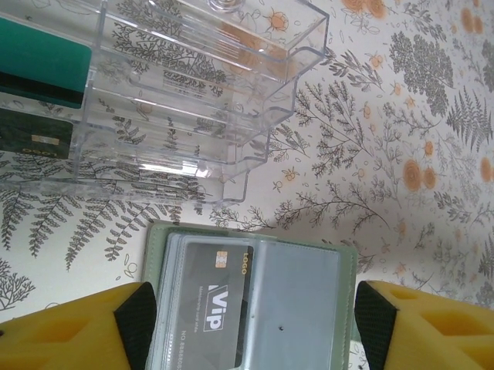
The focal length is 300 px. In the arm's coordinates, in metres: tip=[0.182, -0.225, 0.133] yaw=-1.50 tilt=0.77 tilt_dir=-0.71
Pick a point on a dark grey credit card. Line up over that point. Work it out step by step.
Dark grey credit card: pixel (208, 343)
Going straight down, the gripper lands at: (148, 250)
Error right in the image ~ 0.039 m
Error up in the image ~ -0.067 m
Image right, in the arm's axes = (cos(yaw), sin(yaw)) = (cos(-1.50), sin(-1.50)) = (0.071, -0.997)
Image up, in the arm's axes = (-sin(yaw), cos(yaw)) = (0.997, 0.071)
Move = error right * image right + error up * image up = 0.039 * (0.071, -0.997) + (-0.067) * (0.997, 0.071) = (-0.064, -0.044) m
Target = tip + move = (0.182, -0.225) + (-0.064, -0.044) = (0.118, -0.269) m
Length of the move = sqrt((-0.064)**2 + (-0.044)**2) = 0.078 m
Lined up before the move (within 0.02 m)? 0.078 >= 0.02, so no
